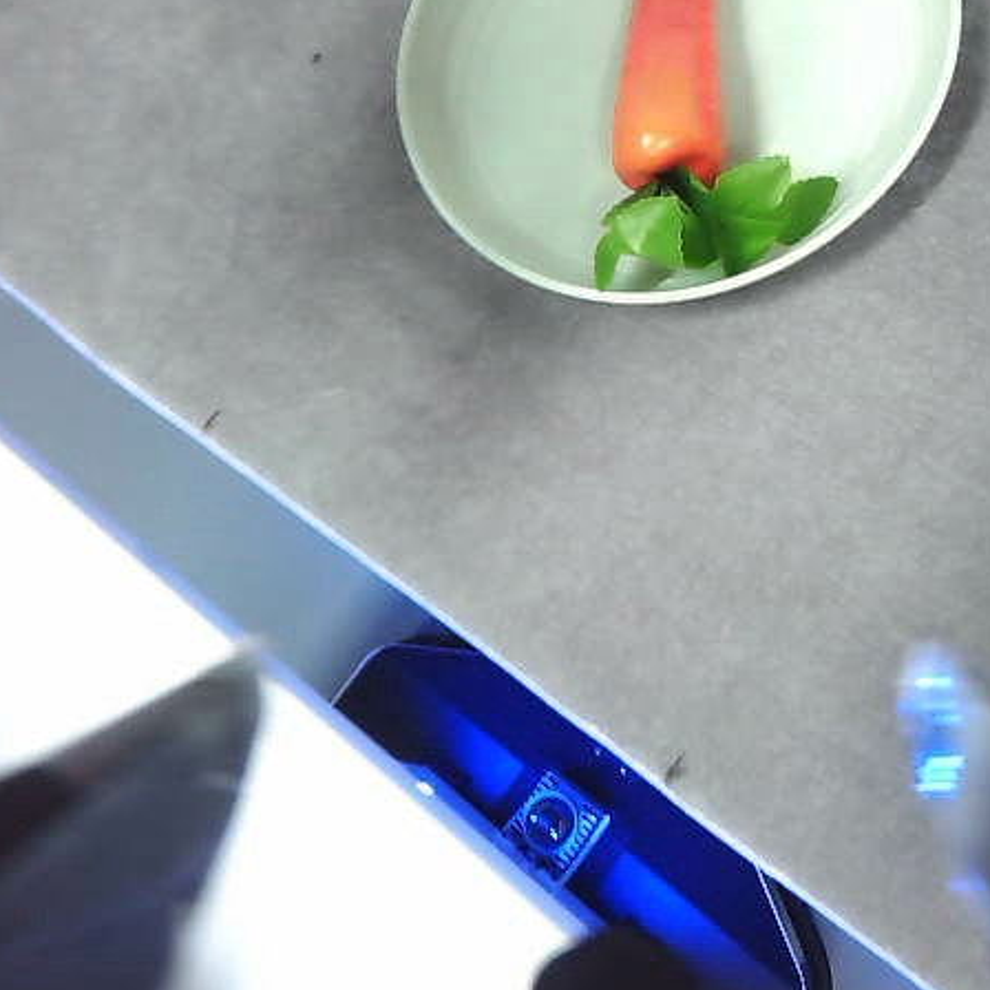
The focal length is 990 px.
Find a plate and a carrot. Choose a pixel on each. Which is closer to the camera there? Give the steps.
Plate: pixel (836, 40), depth ≈ 36.6 cm
Carrot: pixel (670, 129), depth ≈ 33.1 cm
Compare the depths: 33.1 < 36.6
Closer: carrot
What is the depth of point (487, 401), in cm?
36.7
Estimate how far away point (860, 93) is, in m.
0.357
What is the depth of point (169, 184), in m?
0.422
